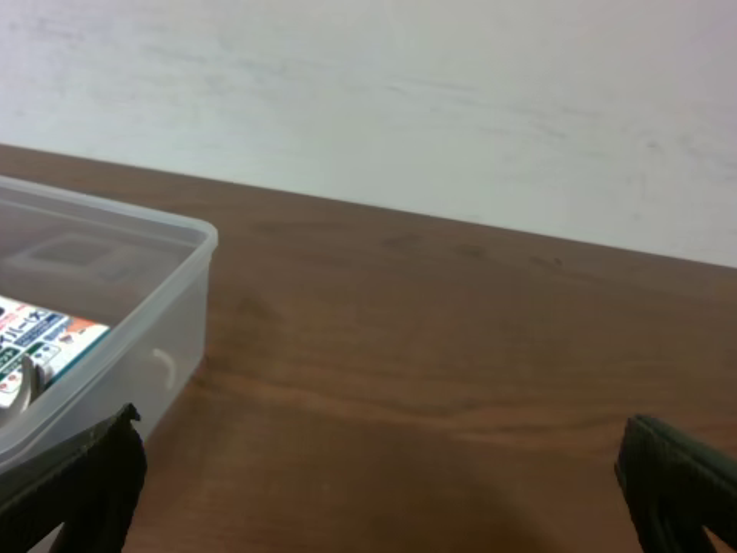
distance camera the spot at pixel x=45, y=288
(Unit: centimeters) roughly 35.5 centimeters
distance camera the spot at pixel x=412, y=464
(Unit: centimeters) roughly 30.1 centimeters
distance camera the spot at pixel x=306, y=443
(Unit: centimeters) roughly 30.5 centimeters
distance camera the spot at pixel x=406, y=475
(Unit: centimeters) roughly 29.4 centimeters
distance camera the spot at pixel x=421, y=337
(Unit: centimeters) roughly 41.3 centimeters
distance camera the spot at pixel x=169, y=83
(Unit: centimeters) roughly 55.6 centimeters
